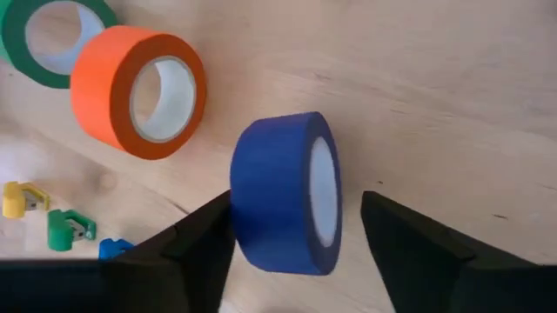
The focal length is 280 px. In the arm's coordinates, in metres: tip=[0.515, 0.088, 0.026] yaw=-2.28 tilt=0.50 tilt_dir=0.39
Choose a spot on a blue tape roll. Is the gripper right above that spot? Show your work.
Blue tape roll: at (278, 191)
Where the gripper would land: (304, 204)
Offset right in the image ~ 0.002 m
Offset up in the image ~ 0.013 m
Image right, in the arm's axes = (cos(yaw), sin(yaw)) = (cos(-2.28), sin(-2.28)) = (-0.651, -0.759)
Image up, in the arm's axes = (-sin(yaw), cos(yaw)) = (0.759, -0.651)
Move = offset right * image right + offset up * image up = 0.002 * (-0.651, -0.759) + 0.013 * (0.759, -0.651) = (0.009, -0.010) m
Target = tip + move = (0.515, 0.088) + (0.009, -0.010) = (0.524, 0.078) m
Length of the move = sqrt(0.009**2 + (-0.010)**2) = 0.013 m
Lined up (within 0.02 m)? 0.013 < 0.02, so yes
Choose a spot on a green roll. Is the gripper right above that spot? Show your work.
Green roll: at (43, 35)
Where the gripper would land: (304, 204)
Offset right in the image ~ -0.156 m
Offset up in the image ~ 0.081 m
Image right, in the arm's axes = (cos(yaw), sin(yaw)) = (cos(-2.28), sin(-2.28)) = (-0.651, -0.759)
Image up, in the arm's axes = (-sin(yaw), cos(yaw)) = (0.759, -0.651)
Move = offset right * image right + offset up * image up = -0.156 * (-0.651, -0.759) + 0.081 * (0.759, -0.651) = (0.163, 0.066) m
Target = tip + move = (0.515, 0.088) + (0.163, 0.066) = (0.678, 0.154) m
Length of the move = sqrt(0.163**2 + 0.066**2) = 0.176 m
Lined up (within 0.02 m)? 0.176 >= 0.02, so no
